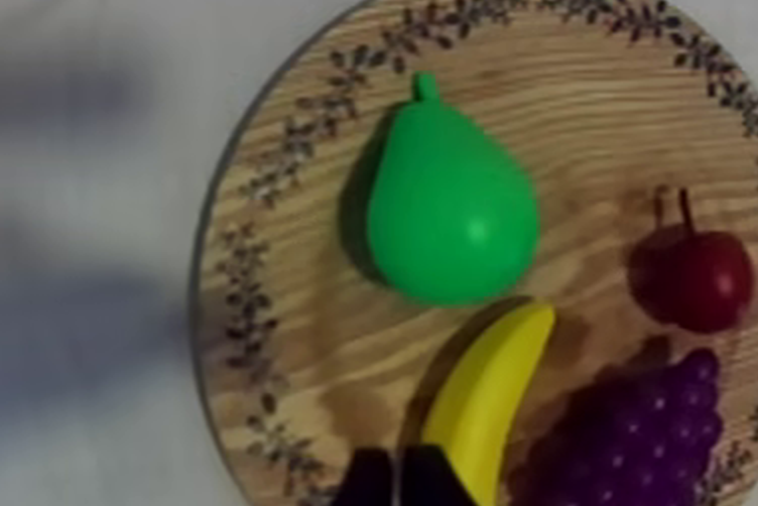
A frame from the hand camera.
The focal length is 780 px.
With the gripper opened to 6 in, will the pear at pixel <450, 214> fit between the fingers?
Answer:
Yes
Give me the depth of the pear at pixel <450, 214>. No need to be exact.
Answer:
Its depth is about 30 cm.
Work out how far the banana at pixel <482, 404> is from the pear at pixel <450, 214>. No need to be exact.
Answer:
The distance is about 8 cm.
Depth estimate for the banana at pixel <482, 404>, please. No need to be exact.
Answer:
The depth is 33 cm.
